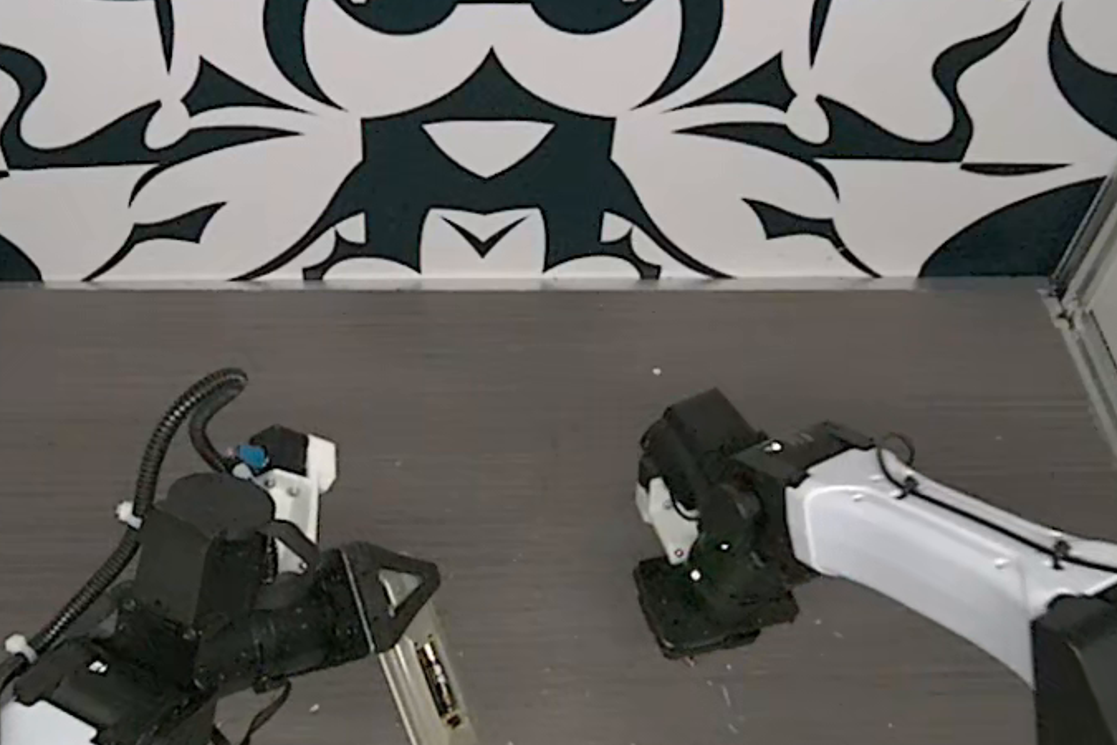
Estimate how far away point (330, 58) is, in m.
1.088
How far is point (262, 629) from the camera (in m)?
0.686
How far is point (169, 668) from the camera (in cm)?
63.8
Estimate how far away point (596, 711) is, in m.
0.947
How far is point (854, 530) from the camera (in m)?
0.649
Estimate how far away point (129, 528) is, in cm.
63.1
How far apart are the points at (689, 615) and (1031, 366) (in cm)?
57.3
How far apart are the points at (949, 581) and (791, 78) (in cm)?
64.2
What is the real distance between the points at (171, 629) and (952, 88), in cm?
86.3
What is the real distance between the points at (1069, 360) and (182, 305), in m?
0.866
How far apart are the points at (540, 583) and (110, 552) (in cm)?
48.2
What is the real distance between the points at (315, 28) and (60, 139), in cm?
26.7
